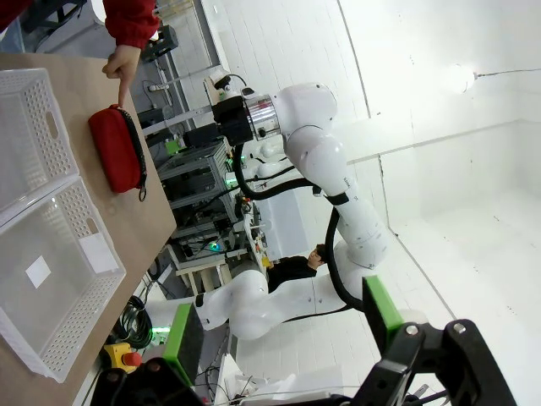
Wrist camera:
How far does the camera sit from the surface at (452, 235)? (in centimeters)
It's roughly 371.1 centimeters from the lens.
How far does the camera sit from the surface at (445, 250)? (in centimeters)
It's roughly 352.4 centimeters from the lens.
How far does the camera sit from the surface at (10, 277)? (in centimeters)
It's roughly 33.3 centimeters from the lens.
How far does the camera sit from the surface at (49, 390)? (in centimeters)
It's roughly 32.7 centimeters from the lens.
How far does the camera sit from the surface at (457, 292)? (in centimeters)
It's roughly 285.5 centimeters from the lens.
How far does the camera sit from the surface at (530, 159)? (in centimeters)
It's roughly 354.7 centimeters from the lens.
